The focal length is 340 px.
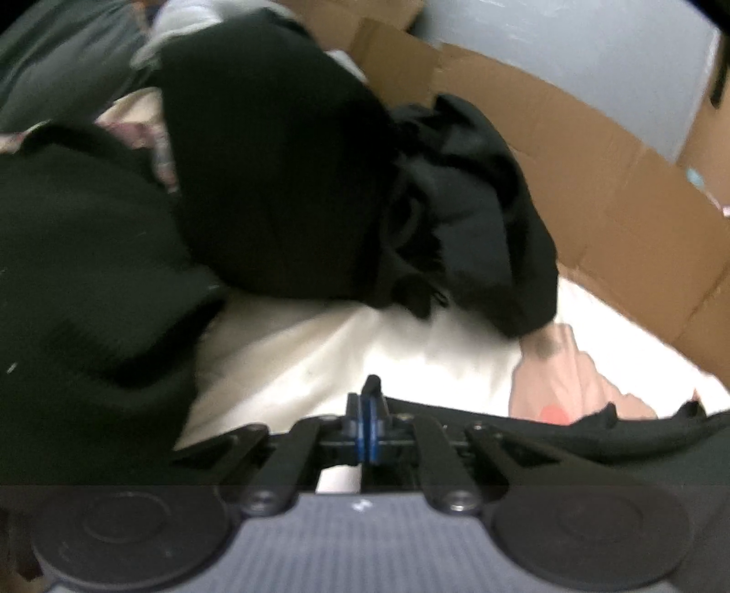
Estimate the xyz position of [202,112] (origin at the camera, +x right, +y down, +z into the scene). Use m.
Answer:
(-0.075, -0.099, 0.126)

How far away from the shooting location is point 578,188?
1.117ft

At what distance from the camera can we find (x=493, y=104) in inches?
13.52

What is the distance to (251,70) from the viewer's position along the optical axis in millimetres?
122

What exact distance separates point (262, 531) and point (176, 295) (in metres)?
0.113

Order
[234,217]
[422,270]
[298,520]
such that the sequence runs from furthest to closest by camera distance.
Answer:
[422,270], [234,217], [298,520]

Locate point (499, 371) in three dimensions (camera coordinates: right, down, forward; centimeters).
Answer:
(9.2, 3.4, 20.7)

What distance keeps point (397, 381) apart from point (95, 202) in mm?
185

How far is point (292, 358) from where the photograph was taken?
185 mm

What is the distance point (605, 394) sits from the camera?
0.704 ft

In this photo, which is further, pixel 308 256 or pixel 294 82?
pixel 308 256

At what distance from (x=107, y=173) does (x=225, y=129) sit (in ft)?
0.235

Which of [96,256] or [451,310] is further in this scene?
[451,310]

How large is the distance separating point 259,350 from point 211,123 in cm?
12.5

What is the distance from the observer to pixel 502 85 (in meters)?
0.324

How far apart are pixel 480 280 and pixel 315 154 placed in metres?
0.117

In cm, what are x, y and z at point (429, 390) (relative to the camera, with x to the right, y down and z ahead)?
(4.0, 4.1, 18.7)

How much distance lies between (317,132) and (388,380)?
0.138 m

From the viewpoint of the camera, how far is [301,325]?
0.660ft

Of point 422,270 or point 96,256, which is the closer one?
point 96,256

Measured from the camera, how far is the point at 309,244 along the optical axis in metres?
0.181

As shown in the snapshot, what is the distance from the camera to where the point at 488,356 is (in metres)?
0.214

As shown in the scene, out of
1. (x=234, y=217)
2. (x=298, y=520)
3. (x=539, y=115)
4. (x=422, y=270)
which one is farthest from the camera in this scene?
(x=539, y=115)
